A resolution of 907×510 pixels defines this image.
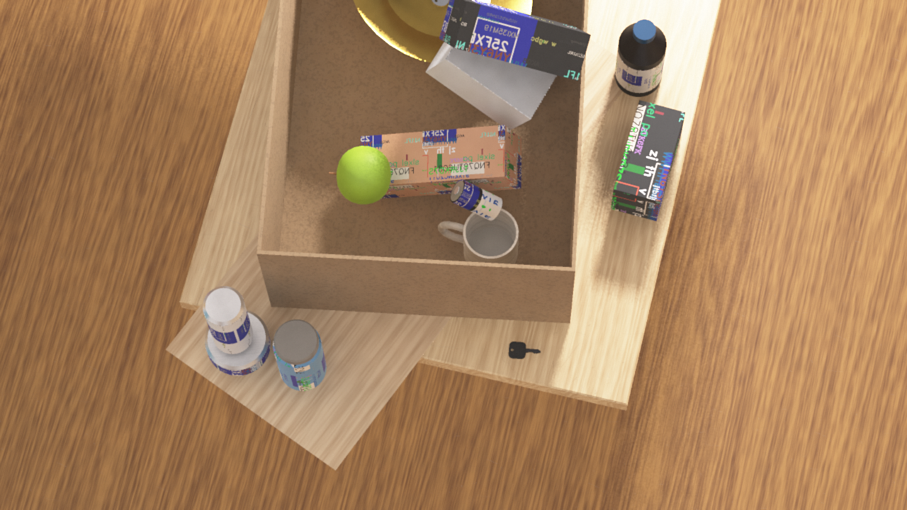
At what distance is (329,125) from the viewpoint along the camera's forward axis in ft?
11.374

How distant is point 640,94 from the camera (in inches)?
136.56

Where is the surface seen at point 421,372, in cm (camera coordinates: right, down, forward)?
(-5.4, 19.6, 423.7)

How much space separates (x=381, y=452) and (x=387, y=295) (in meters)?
0.926

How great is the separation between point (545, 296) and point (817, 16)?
1.360 meters

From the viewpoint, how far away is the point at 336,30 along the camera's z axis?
3512 mm

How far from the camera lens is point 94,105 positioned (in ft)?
14.439

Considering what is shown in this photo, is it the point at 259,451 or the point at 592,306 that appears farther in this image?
the point at 259,451

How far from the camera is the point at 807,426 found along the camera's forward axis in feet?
13.772

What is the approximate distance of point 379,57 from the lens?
11.479ft

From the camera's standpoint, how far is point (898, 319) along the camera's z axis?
13.959 feet

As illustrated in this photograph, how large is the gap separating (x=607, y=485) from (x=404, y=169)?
39.68 inches

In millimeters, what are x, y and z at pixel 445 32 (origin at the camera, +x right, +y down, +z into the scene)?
(-10, -287, 3257)

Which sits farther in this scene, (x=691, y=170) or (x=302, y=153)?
(x=691, y=170)

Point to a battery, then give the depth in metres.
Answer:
[476, 200], 3.296 metres

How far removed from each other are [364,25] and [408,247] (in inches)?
13.06

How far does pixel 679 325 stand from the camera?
4257mm
